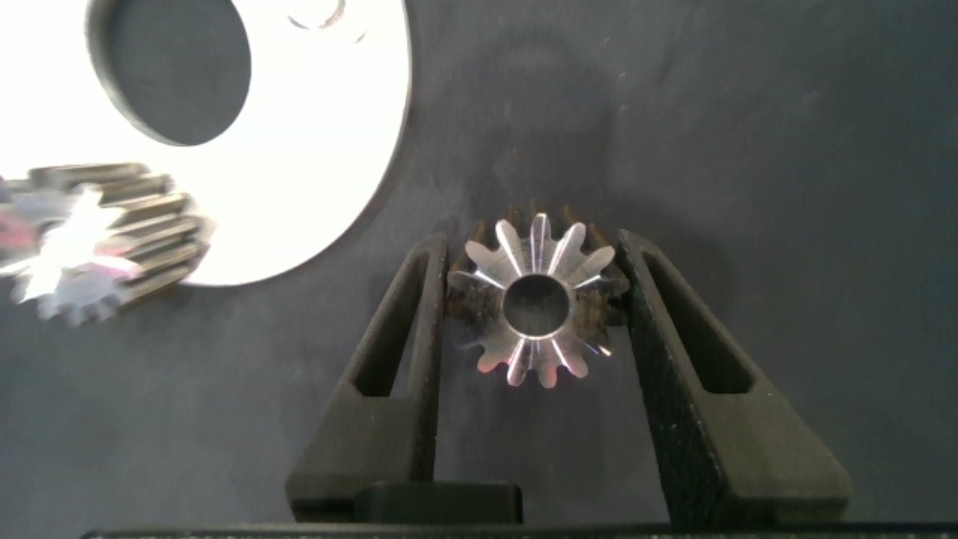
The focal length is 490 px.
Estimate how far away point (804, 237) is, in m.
0.144
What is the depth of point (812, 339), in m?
0.154
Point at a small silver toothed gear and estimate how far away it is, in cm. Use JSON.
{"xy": [101, 246], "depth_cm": 12.5}
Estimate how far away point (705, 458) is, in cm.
6.9
